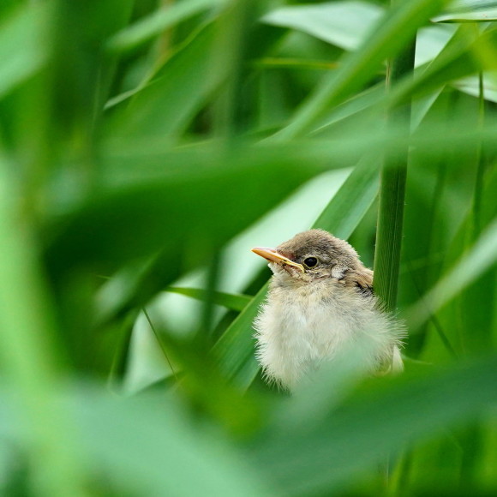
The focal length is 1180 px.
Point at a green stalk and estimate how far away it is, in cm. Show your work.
Pixel: (392, 193)
Edges: (385, 306), (392, 2)
Size in the image = sqrt((392 - 385)^2 + (306 - 2)^2) = 304 px
Physical size ≈ 9.8 cm
Distance from the camera = focal length * physical size / size in the image = 1180 * 9.8 / 304 = 38.0 cm
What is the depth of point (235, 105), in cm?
29.8
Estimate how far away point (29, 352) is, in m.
0.25
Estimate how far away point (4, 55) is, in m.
0.35
